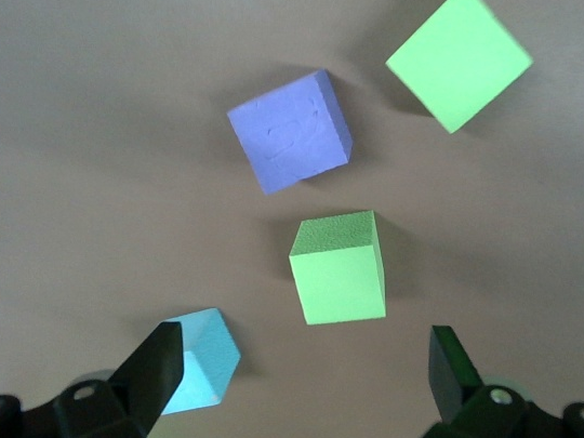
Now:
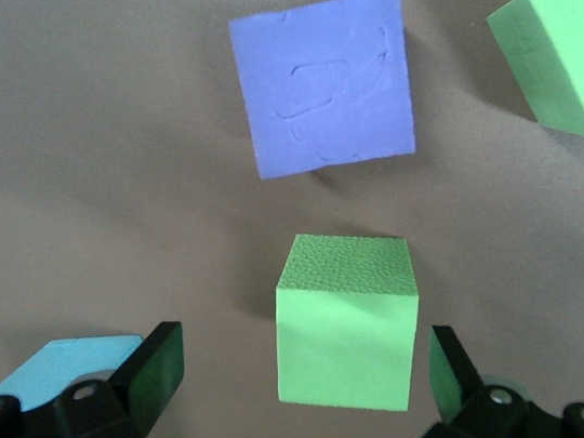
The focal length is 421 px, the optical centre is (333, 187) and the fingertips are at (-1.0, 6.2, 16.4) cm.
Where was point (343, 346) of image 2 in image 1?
[337, 283]
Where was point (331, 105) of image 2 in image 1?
[294, 146]
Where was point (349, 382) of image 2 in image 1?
[346, 304]
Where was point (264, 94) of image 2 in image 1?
[256, 148]
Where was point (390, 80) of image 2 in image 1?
[323, 125]
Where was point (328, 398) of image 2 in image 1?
[336, 317]
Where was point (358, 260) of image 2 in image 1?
[340, 230]
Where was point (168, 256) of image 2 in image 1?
[222, 252]
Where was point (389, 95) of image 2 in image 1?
[325, 134]
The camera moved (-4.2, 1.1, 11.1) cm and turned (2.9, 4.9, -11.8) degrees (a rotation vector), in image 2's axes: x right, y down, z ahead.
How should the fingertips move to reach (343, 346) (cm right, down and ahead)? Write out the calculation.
Match in image 1: (337, 283)
Lens distortion: small
With the camera's turn undone = (337, 283) rotated by (-2.9, -4.9, 11.8) degrees = (279, 301)
Parallax in x = 279 - 343 = -64 px
Pixels from centre = 279 - 333 = -54 px
Depth = (focal length · move right - pixels from centre · move ahead) / parallax = (421 · (-4.2) - (-54) · 11.1) / (-64) = (-1768.2 - (-599.4)) / (-64) = -1168.8 / (-64) = 18.3 cm
Right of the camera = (x - centre x) · depth / focal length = (343 - 333) · 18.3 / 421 = 0.4 cm
Down from the camera = (y - centre y) · depth / focal length = (346 - 187) · 18.3 / 421 = 6.9 cm
From the fingertips = (right, down, depth) - fingertips = (0.4, 6.9, 18.3) - (-1.0, 6.2, 16.4) = (1.4, 0.7, 1.9) cm
If I closed now, would that point be between the fingertips? no
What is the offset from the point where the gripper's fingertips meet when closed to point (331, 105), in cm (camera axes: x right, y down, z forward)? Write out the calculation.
Match in image 1: (294, 146)
Lens distortion: small
With the camera's turn undone = (294, 146) rotated by (-2.9, -4.9, 11.8) degrees = (265, 156)
Parallax in x = 265 - 331 = -66 px
Pixels from centre = 265 - 333 = -68 px
Depth = (focal length · move right - pixels from centre · move ahead) / parallax = (421 · (-4.2) - (-68) · 11.1) / (-66) = (-1768.2 - (-754.8)) / (-66) = -1013.4 / (-66) = 15.4 cm
Right of the camera = (x - centre x) · depth / focal length = (331 - 333) · 15.4 / 421 = -0.1 cm
Down from the camera = (y - centre y) · depth / focal length = (105 - 187) · 15.4 / 421 = -3.0 cm
From the fingertips = (right, down, depth) - fingertips = (-0.1, -3.0, 15.4) - (-1.0, 6.2, 16.4) = (0.9, -9.2, -1.0) cm
If I closed now, would that point be between the fingertips? no
